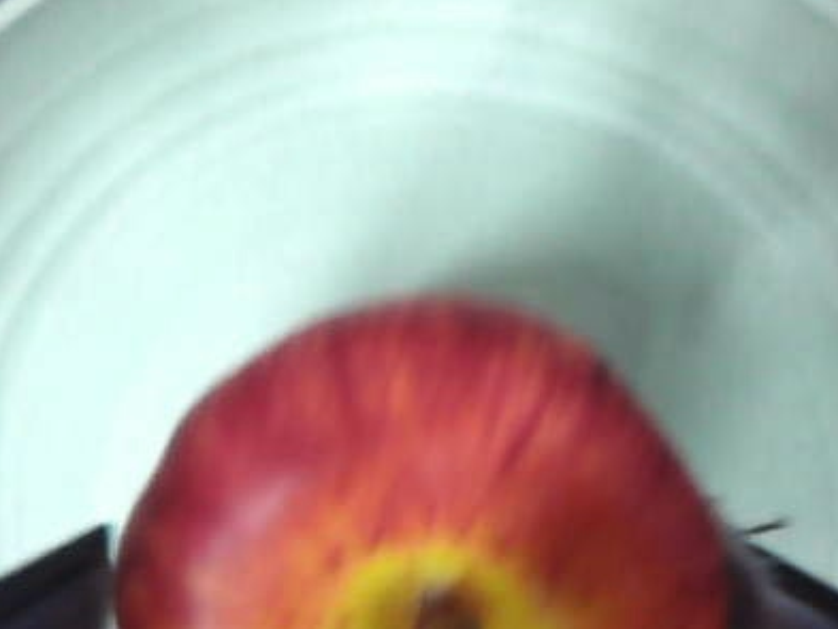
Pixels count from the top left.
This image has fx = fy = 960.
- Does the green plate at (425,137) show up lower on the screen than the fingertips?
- no
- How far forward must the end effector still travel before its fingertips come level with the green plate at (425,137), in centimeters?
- 5.1 centimeters
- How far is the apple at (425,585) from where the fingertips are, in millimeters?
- 41 millimeters
